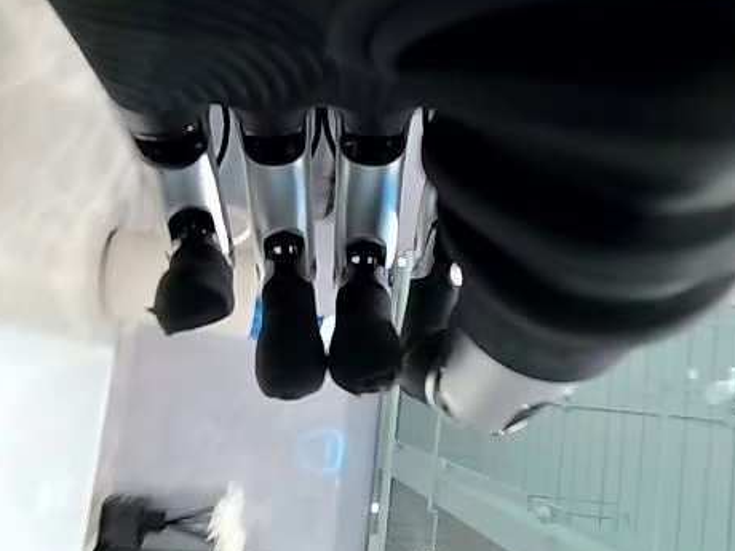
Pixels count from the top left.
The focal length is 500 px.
Prompt: In three-dimensional space, how far apart are the point at column 548, row 374 and the point at column 497, row 134? Roughly is fine. Don't use digits.
Response: forty-one millimetres

Prompt: Tell me which of the point at column 639, row 146 and the point at column 478, row 360 is more distant from the lens.
Response: the point at column 478, row 360

Prompt: Please tell me the depth of the point at column 253, row 101 as seen from the camera. Roughly is fine. Don't use digits.
Response: seventy-six millimetres

Prompt: Give me the range from the camera to the point at column 499, row 382. Roughly is fine. Don't use digits.
Response: eighty-eight millimetres

Prompt: Is the point at column 302, row 251 set back farther from the camera than the point at column 497, row 134?
Response: yes

Prompt: Is the separation between the point at column 548, row 374 and the camera under 40 millimetres?
Response: no

Prompt: How far is the point at column 302, row 251 away from the point at column 499, row 382? Roughly is fine. Don't use digits.
Response: seventy-three millimetres

